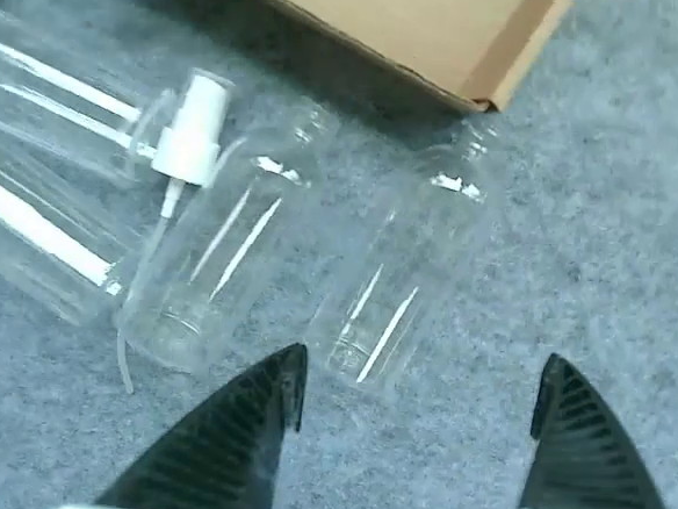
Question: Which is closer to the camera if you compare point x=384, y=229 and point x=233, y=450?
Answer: point x=233, y=450

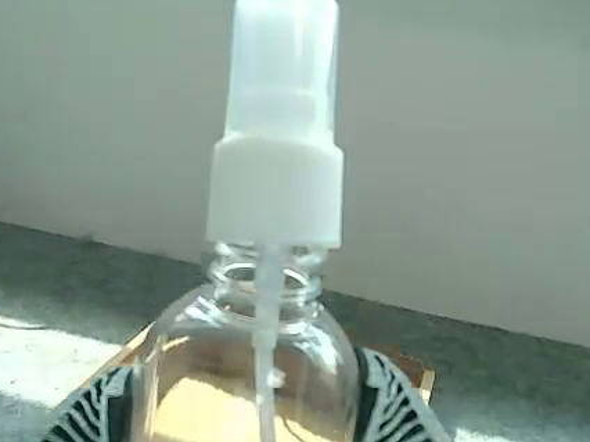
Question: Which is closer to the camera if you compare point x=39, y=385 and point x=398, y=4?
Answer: point x=39, y=385

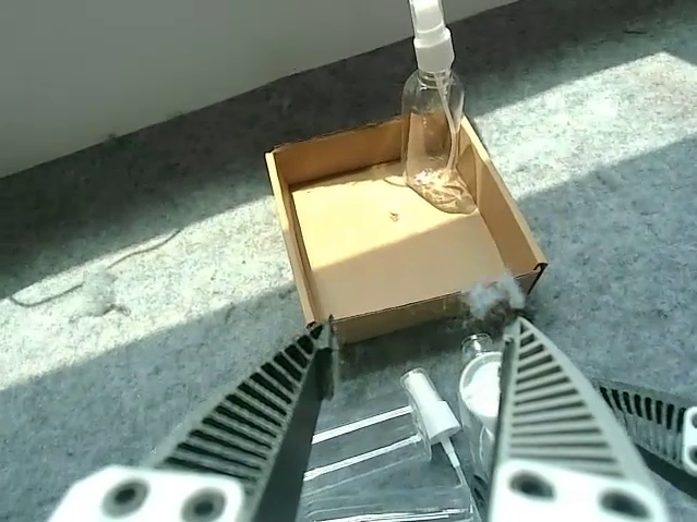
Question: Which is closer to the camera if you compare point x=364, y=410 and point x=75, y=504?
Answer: point x=75, y=504

